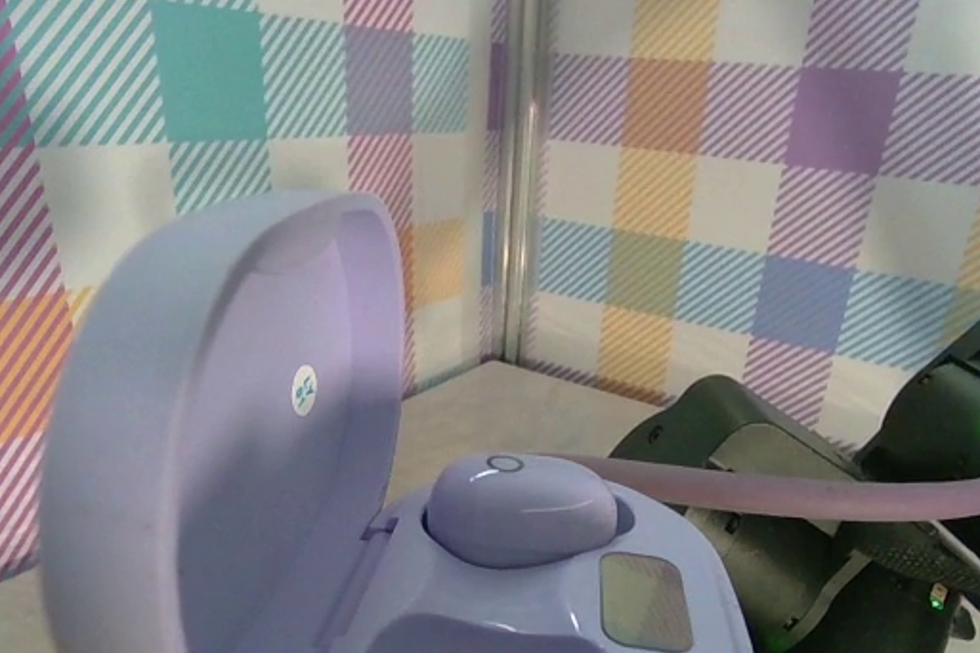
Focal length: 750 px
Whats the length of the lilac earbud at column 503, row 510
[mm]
around 21 millimeters

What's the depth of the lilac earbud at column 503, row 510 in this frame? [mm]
around 79 millimeters

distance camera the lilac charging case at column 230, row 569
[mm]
around 68 millimeters

